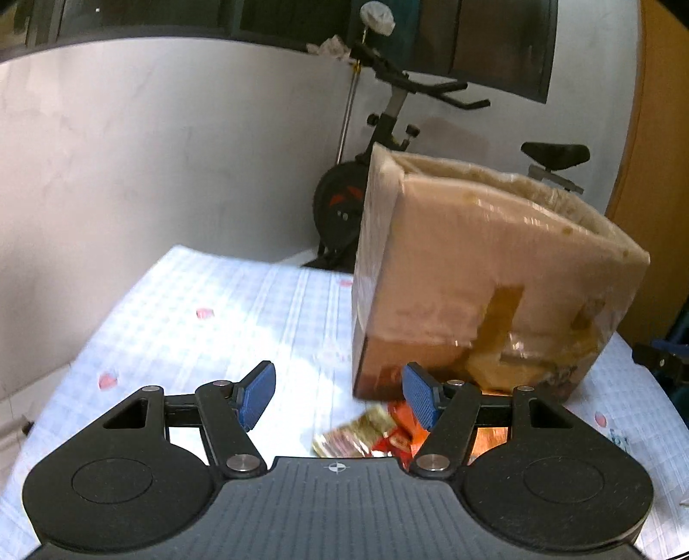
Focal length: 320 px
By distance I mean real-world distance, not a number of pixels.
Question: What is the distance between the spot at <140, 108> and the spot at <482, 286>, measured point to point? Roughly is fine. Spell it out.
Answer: Ninety-nine centimetres.

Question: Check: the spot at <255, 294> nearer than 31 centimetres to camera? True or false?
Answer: False.

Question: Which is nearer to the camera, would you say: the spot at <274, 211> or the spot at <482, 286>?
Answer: The spot at <482, 286>.

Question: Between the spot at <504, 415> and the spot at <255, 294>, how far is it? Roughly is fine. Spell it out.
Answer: Forty-one centimetres.

